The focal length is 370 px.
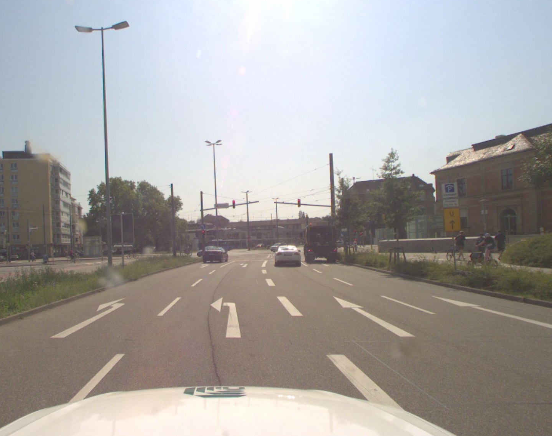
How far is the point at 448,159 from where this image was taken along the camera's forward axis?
61.2 meters

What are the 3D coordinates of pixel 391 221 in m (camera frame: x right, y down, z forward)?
(5.84, 0.22, 21.16)

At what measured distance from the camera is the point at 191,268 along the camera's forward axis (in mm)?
24701

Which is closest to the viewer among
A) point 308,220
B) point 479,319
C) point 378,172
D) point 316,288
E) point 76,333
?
point 76,333

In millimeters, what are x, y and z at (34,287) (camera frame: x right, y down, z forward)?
(-7424, 2066, 10221)

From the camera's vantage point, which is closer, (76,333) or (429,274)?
(76,333)

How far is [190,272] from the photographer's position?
20.6 m

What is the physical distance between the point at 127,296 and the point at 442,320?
27.4 feet

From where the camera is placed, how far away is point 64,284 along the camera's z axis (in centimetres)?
1125

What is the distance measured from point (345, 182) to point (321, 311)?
81.0 ft

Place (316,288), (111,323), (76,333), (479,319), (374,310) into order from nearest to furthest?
(76,333)
(111,323)
(479,319)
(374,310)
(316,288)

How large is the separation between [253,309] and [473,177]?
2125 inches

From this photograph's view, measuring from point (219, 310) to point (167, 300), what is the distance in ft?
6.94

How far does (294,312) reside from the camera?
8571 millimetres

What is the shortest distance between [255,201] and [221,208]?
3.61 meters

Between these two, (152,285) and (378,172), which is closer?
(152,285)

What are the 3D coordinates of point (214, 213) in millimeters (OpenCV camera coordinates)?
(-6795, -485, 39488)

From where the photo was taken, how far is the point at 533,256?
1945 cm

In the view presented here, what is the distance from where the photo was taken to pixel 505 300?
10.9 metres

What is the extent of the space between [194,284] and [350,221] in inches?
751

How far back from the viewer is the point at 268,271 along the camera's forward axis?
20996 millimetres

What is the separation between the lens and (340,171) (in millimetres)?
32801

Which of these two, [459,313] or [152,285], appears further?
[152,285]
